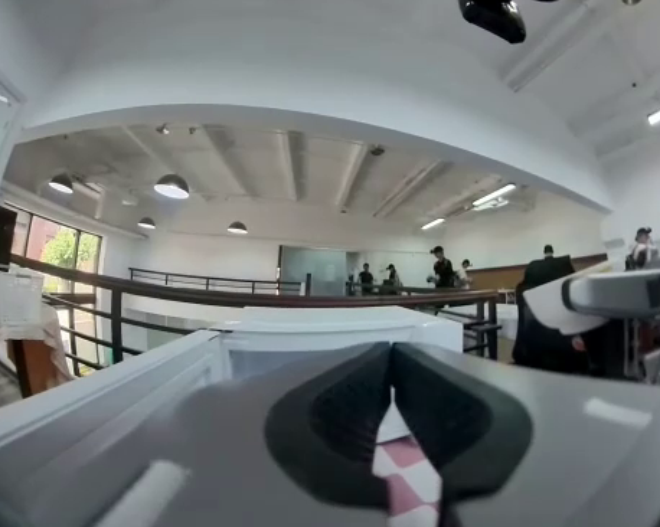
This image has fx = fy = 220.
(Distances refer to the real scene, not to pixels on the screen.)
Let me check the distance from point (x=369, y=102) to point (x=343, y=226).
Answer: 164.8 inches
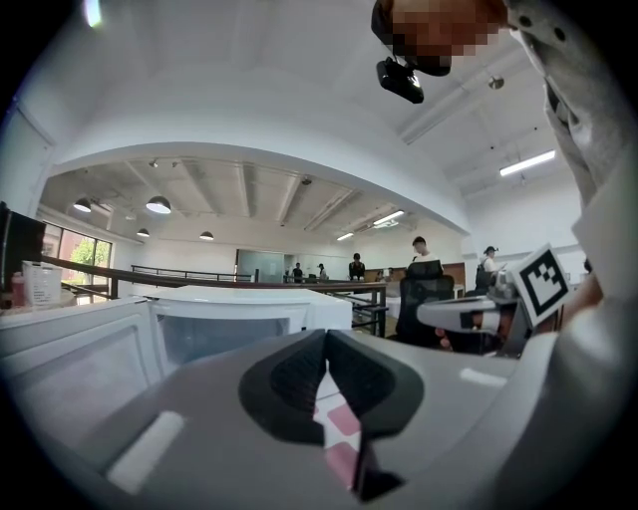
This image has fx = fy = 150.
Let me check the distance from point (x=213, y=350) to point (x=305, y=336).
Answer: 21.5 inches
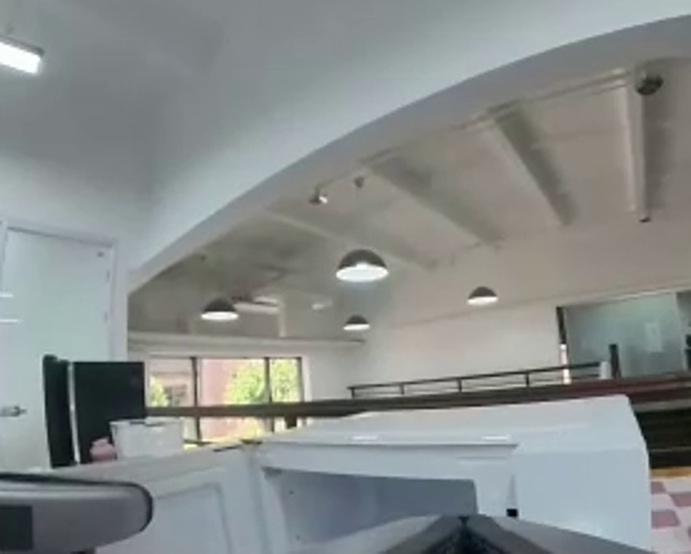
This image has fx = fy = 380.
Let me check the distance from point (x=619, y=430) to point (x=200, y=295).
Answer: 217.2 inches
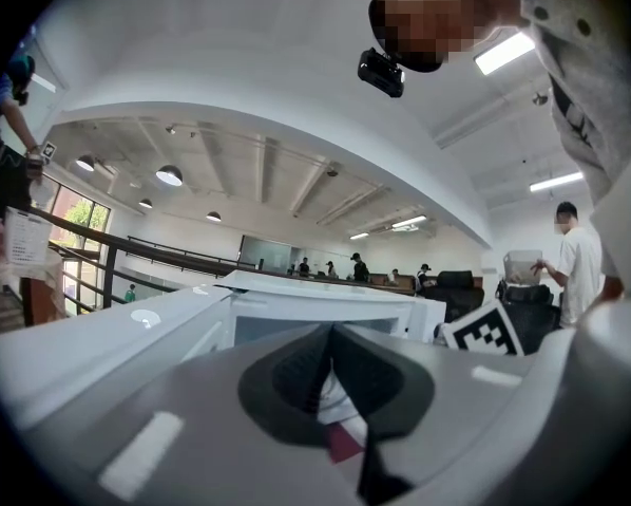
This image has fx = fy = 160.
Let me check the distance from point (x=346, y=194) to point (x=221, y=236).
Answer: 156.5 inches
